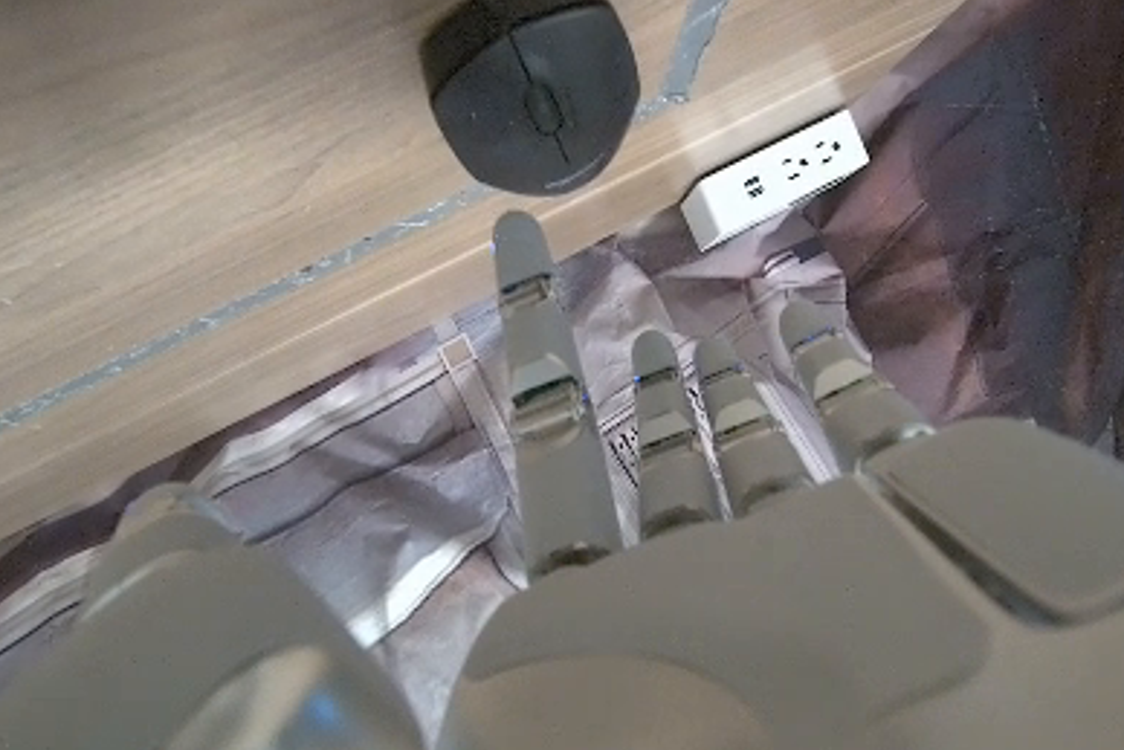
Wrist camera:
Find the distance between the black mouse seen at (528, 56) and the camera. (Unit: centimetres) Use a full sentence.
The range from the camera to the black mouse seen at (528, 56) is 15.9 centimetres.
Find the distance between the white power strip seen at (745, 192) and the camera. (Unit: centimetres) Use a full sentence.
The range from the camera to the white power strip seen at (745, 192) is 50.4 centimetres.
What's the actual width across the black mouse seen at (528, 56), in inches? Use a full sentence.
In reality, the black mouse seen at (528, 56) is 2.1 inches wide.
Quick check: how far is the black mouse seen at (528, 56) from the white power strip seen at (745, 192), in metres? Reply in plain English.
Straight-line distance, the black mouse seen at (528, 56) to the white power strip seen at (745, 192): 0.371 metres.
